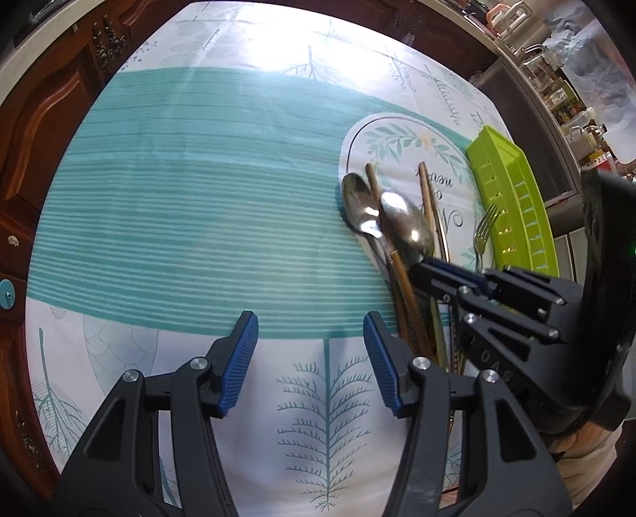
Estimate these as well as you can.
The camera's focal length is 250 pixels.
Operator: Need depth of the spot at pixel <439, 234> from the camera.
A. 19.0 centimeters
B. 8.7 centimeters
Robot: A. 19.0 centimeters
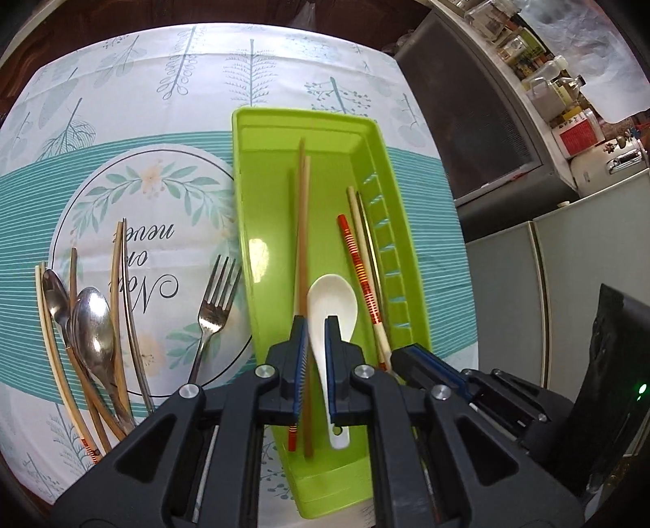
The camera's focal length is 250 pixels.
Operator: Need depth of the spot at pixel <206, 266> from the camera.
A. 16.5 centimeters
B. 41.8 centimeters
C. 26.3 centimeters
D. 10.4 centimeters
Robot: A. 16.5 centimeters
